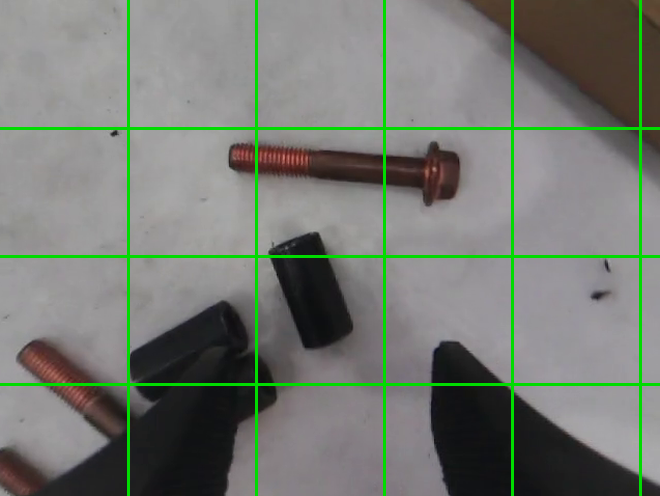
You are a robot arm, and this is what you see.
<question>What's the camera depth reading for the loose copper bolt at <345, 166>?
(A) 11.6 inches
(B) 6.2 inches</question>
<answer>B</answer>
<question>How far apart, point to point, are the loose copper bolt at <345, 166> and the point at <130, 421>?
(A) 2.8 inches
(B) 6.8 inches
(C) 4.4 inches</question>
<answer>C</answer>
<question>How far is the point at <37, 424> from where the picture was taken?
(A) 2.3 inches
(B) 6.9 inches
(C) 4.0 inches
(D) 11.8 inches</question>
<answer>B</answer>
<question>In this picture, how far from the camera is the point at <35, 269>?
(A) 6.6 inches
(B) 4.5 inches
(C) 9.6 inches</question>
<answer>A</answer>
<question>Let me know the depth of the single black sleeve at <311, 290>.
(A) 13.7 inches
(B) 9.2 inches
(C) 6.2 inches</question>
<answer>C</answer>
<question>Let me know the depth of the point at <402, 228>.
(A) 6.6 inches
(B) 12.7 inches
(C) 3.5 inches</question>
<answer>A</answer>
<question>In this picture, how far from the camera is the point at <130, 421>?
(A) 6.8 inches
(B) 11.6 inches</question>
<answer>A</answer>
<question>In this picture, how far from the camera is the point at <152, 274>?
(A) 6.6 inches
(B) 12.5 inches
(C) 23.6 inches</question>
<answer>A</answer>
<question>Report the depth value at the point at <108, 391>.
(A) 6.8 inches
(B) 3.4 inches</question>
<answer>A</answer>
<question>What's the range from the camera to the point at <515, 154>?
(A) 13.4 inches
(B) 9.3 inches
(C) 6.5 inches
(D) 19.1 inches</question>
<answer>C</answer>
